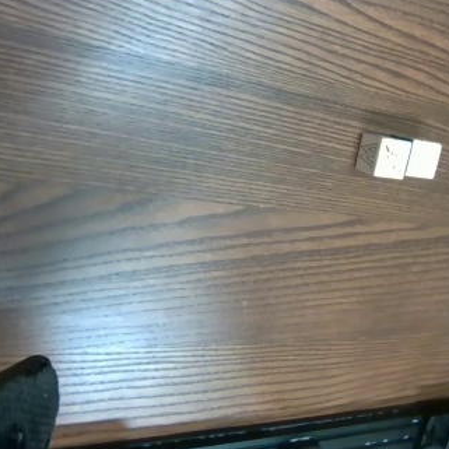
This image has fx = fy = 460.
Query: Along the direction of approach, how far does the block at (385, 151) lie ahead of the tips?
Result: 10.5in.
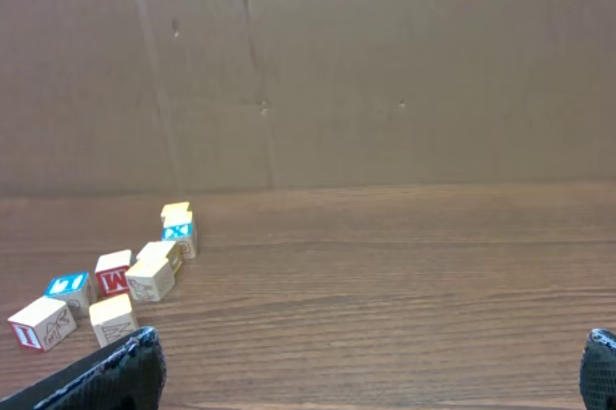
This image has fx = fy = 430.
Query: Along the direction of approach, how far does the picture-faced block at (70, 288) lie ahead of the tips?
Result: 9.6in.
